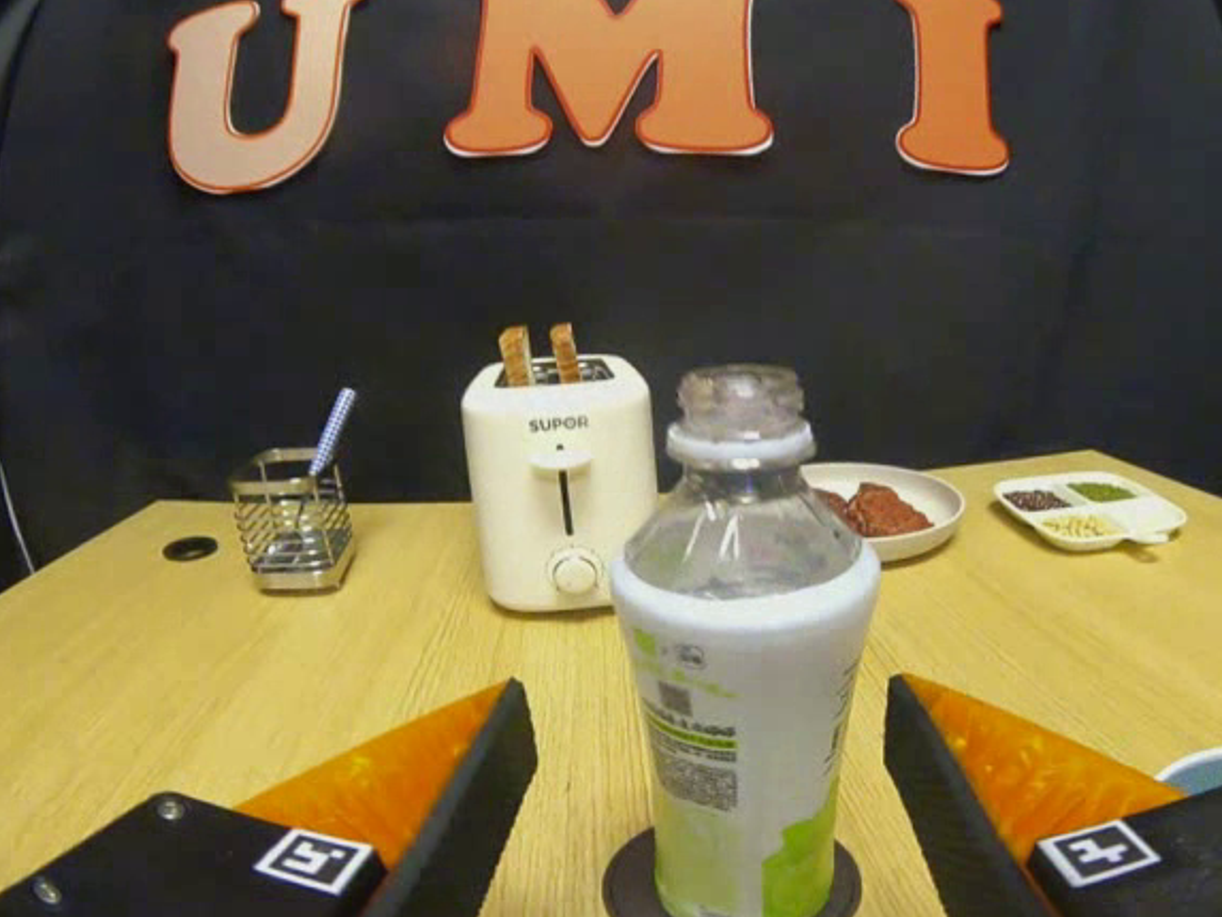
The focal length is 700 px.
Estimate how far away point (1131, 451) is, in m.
0.81
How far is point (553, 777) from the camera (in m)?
0.26
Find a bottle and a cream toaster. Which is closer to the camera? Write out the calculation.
Bottle: at (745, 578), depth: about 12.2 cm
Cream toaster: at (555, 433), depth: about 40.3 cm
Comparison: 12.2 < 40.3
Closer: bottle
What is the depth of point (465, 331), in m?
0.65
